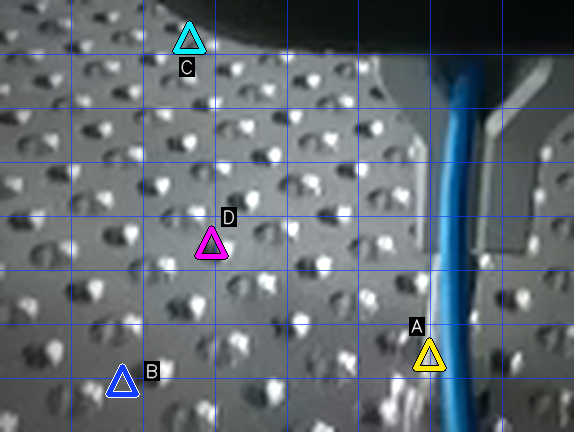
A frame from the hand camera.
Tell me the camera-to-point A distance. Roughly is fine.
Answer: about 236 mm
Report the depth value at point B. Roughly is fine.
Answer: about 238 mm
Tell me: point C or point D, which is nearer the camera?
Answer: point D
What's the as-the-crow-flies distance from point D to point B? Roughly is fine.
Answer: about 46 mm
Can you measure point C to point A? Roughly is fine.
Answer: about 150 mm
